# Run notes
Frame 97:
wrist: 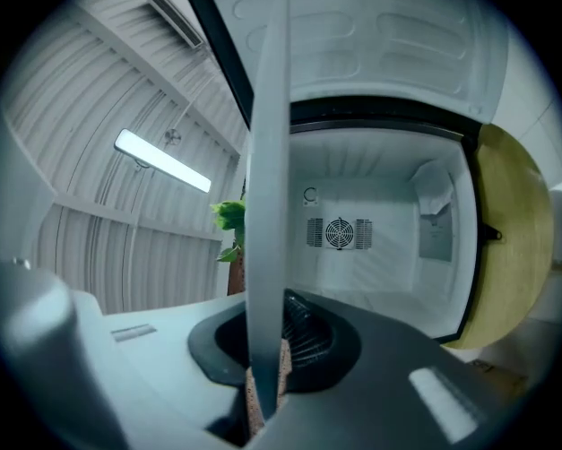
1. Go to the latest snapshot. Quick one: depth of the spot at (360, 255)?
About 21.6 centimeters
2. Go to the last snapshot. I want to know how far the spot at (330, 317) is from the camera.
About 6.5 centimeters
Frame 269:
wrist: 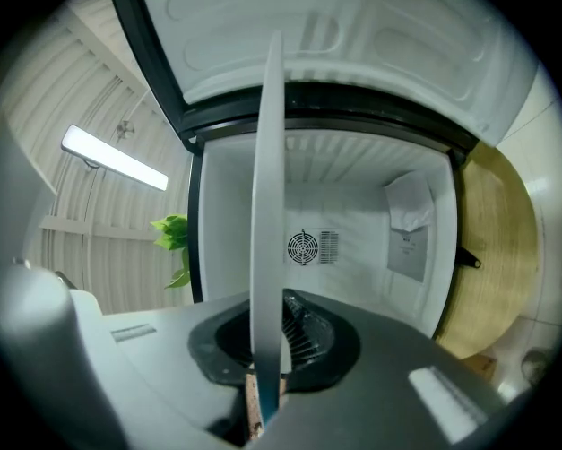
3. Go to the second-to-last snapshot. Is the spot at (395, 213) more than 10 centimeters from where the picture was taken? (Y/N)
Y
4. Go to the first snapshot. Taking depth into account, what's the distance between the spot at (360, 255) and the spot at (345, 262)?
About 3.0 centimeters
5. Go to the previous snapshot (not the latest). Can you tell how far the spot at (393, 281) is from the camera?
About 19.7 centimeters
